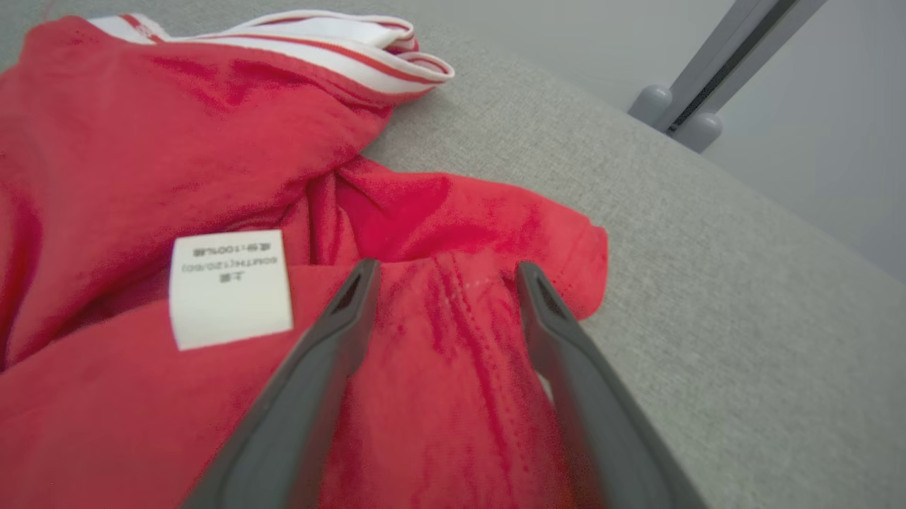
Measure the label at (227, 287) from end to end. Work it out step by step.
Actual span ≈ 2.8 cm
Opposite edges: (220, 233), (234, 340)
Span in the image = √((234 − 220)² + (340 − 233)²) = 108 px
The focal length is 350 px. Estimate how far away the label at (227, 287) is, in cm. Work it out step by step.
Distance = focal length × actual span ÷ span in the image = 350 × 2.8 ÷ 108 = 9.1 cm
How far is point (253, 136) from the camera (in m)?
0.098
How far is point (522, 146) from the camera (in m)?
0.186
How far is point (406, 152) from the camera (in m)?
0.169
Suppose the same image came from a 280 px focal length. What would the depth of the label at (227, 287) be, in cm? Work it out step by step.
Distance = focal length × actual span ÷ span in the image = 280 × 2.8 ÷ 108 = 7.3 cm
